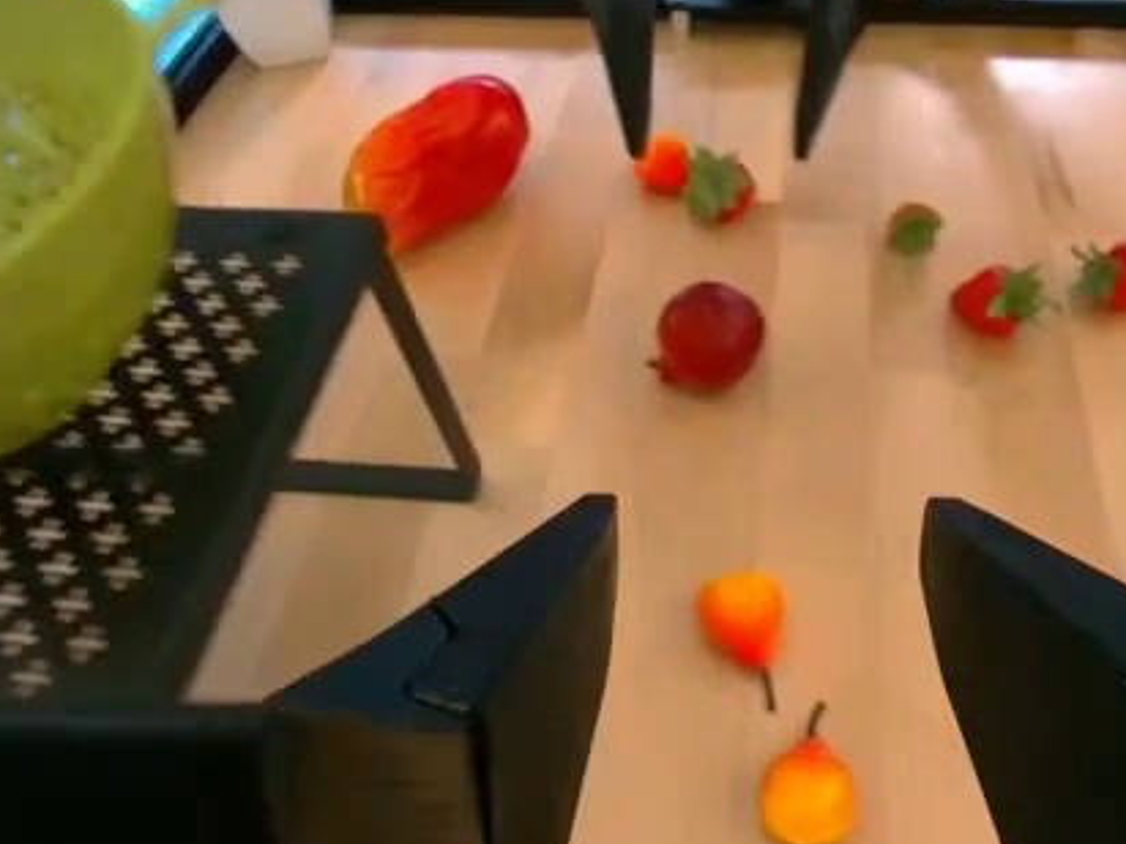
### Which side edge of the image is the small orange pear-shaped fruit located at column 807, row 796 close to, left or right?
right

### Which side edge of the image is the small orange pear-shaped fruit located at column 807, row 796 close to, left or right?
right

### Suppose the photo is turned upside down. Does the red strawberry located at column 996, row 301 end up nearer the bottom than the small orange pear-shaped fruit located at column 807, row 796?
yes

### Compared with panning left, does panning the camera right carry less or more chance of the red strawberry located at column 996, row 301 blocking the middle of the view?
more

